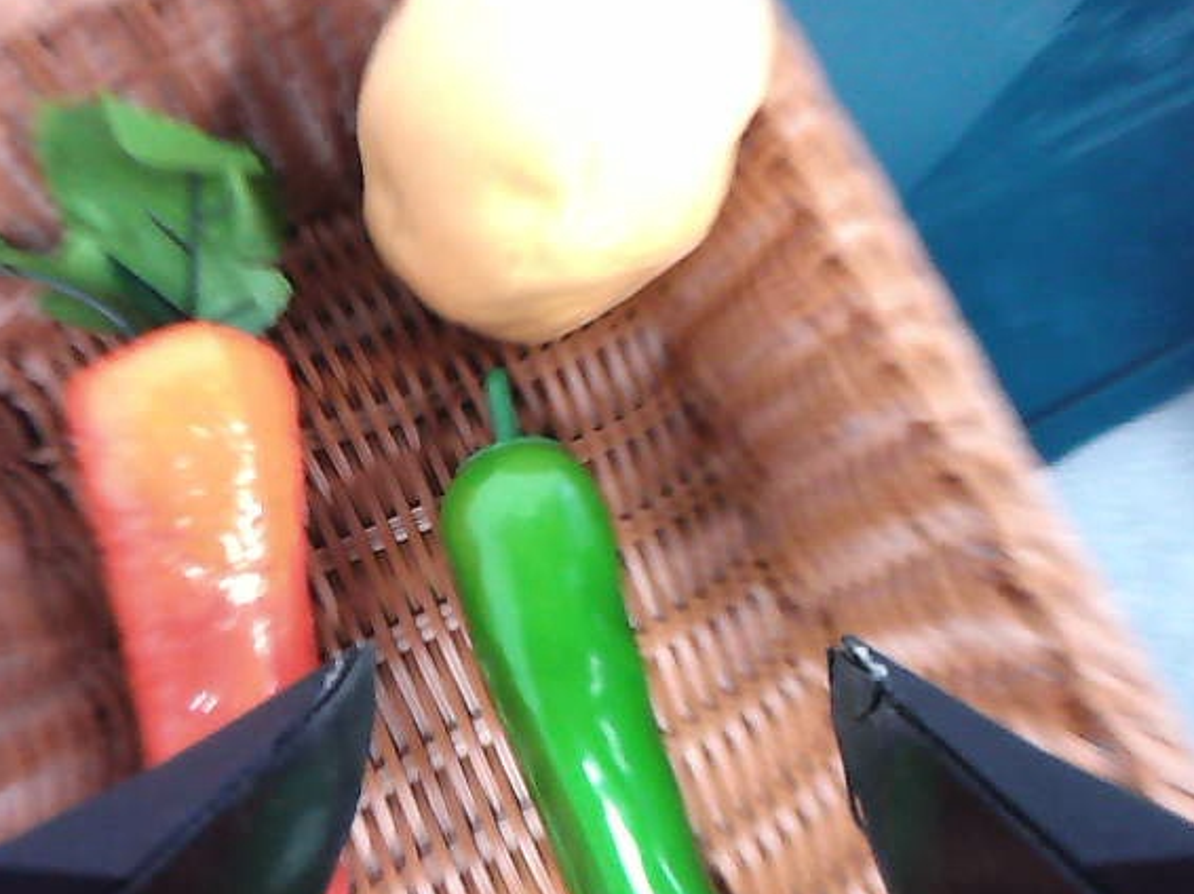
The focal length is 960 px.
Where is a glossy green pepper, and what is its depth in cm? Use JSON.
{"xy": [562, 690], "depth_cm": 17.5}
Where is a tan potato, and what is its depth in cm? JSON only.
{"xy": [547, 131], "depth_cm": 15.5}
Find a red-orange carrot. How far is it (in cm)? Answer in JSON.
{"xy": [193, 500], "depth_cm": 17.2}
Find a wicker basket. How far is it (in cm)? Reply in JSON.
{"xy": [844, 437], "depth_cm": 18.9}
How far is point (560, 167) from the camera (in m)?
0.16
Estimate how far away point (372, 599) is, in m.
0.21
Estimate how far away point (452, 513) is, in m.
0.18
